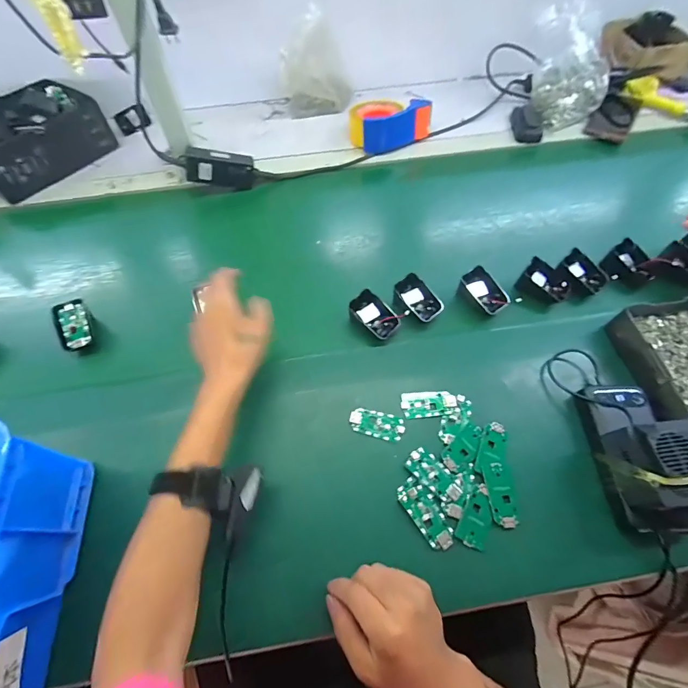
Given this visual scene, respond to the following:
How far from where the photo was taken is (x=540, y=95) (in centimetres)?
77.9

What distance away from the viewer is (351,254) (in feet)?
3.579

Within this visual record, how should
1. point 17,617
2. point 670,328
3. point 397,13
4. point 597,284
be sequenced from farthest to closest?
point 397,13 → point 597,284 → point 670,328 → point 17,617

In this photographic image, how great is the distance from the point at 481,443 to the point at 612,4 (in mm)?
1247

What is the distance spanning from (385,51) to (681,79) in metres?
0.914

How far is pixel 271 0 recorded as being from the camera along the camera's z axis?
47.64 inches

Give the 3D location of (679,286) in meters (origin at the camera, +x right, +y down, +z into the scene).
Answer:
(0.502, -0.086, 0.571)

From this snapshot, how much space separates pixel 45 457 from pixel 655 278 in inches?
32.21

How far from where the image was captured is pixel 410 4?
1212 millimetres

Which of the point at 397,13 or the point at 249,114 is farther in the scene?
the point at 397,13

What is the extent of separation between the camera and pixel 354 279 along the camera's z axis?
1.129 metres

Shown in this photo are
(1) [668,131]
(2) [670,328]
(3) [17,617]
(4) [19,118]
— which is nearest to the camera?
(3) [17,617]

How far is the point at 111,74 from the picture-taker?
720mm

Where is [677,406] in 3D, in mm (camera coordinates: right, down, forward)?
(377, 71, 432)

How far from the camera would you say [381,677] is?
31.0cm

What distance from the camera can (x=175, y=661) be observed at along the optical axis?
267 millimetres

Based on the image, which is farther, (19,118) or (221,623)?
(19,118)

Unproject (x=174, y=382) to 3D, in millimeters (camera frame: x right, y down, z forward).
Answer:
(-318, 72, 672)

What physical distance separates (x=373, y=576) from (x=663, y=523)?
297 millimetres

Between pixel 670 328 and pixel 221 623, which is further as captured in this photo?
pixel 670 328

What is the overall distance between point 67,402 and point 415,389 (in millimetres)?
510

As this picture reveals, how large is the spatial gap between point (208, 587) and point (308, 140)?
0.809 m

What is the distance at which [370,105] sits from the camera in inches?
28.78
